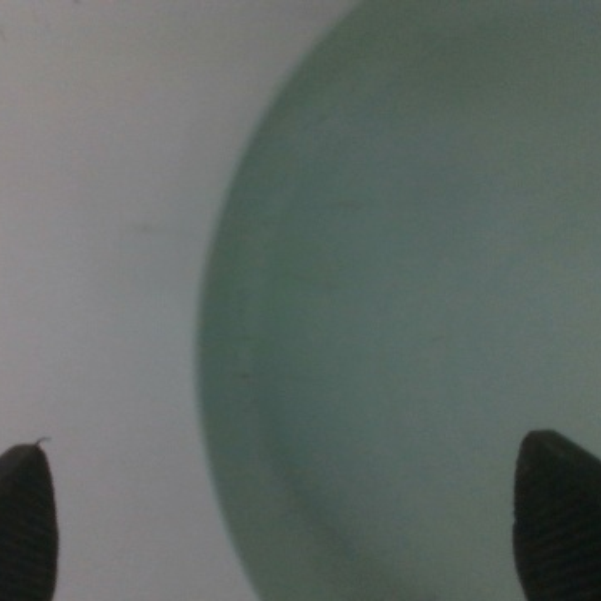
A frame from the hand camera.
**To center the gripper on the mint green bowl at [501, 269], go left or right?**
right

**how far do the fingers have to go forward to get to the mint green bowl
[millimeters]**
65

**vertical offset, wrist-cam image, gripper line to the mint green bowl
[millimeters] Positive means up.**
13

